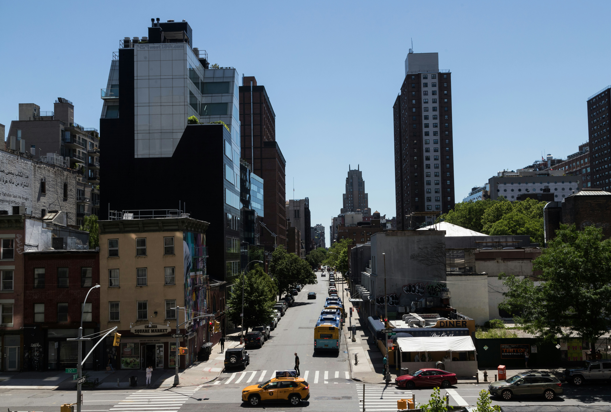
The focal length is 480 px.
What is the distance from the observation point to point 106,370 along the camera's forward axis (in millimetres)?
39438

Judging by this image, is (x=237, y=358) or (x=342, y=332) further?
(x=342, y=332)

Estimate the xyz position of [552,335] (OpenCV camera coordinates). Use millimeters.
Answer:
(17848, 9343, 35000)

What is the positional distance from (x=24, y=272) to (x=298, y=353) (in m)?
25.2

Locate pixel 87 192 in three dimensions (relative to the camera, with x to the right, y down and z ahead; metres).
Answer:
(-35.35, -2.16, 78.56)

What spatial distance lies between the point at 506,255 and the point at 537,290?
29.4 m

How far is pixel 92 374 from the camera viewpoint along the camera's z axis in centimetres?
3797

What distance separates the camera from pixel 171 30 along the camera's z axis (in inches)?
2625

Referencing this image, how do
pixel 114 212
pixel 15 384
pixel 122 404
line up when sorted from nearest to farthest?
pixel 122 404 < pixel 15 384 < pixel 114 212

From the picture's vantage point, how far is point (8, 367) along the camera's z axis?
39875mm

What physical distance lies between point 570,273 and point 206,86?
53.3 meters

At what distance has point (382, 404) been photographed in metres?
27.6

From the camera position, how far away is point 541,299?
35344 millimetres

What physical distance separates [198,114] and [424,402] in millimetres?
50898

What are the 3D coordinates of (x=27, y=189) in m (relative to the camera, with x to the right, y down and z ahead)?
(-33.10, -1.93, 57.62)

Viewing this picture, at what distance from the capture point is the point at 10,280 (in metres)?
41.2

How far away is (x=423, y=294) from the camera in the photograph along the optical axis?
51.4 meters

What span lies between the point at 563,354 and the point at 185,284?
31178 mm

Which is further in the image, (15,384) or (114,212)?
(114,212)

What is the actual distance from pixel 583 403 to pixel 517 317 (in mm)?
10950

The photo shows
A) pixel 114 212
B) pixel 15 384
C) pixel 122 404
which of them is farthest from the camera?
pixel 114 212

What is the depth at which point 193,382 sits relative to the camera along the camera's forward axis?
35344mm

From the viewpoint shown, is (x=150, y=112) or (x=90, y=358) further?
(x=150, y=112)
